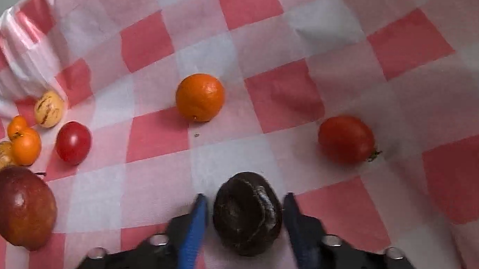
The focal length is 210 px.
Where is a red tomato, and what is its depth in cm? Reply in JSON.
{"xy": [347, 138], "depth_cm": 12.3}
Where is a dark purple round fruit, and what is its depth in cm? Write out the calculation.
Location: (248, 217)
Edge pixels: (225, 181), (268, 248)
Span in the image = √((268 − 225)² + (248 − 181)²) = 80 px
True span ≈ 4.0 cm
Distance from the camera = focal length × true span ÷ span in the image = 210 × 4.0 ÷ 80 = 10.5 cm
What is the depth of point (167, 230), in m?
0.083
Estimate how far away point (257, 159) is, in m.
0.148
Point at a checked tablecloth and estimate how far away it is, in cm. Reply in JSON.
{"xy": [278, 20], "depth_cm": 16.5}
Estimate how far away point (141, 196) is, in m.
0.133
